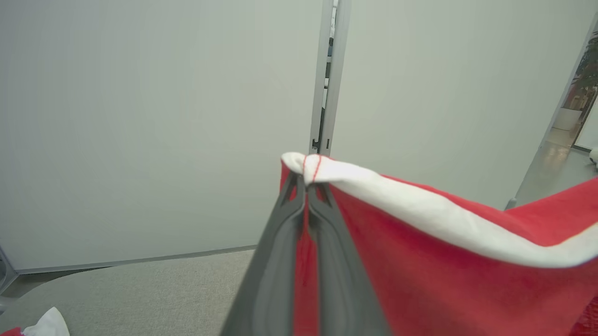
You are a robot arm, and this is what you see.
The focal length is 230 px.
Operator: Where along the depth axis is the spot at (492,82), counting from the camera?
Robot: 32.7 inches.
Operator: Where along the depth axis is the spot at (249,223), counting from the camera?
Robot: 32.8 inches.
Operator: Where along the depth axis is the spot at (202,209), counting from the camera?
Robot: 30.2 inches.
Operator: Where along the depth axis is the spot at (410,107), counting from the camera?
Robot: 31.2 inches.
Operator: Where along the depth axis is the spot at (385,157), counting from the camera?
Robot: 33.6 inches.
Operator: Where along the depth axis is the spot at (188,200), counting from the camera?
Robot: 29.3 inches.
